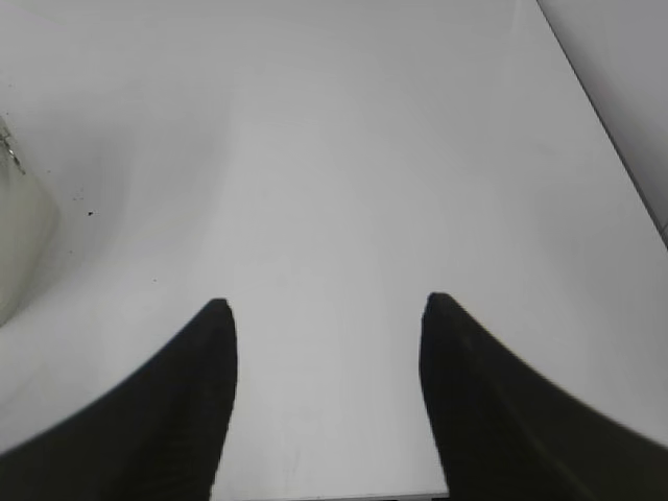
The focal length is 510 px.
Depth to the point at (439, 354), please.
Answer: Close to 4.1 inches.
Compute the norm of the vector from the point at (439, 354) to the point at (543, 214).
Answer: It's about 14.0 inches.
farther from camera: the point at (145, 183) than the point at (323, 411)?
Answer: yep
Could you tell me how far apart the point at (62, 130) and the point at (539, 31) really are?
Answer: That's roughly 20.0 inches.
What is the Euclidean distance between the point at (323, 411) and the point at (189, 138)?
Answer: It comes to 11.0 inches.
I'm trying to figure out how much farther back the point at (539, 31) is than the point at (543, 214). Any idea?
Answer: That's about 6.0 inches.
